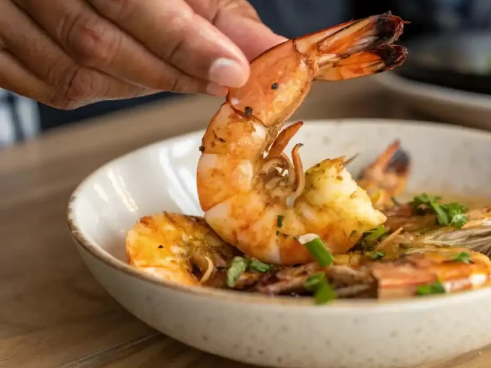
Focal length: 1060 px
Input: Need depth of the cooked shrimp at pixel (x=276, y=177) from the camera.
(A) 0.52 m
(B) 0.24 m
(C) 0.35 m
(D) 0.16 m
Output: (C)
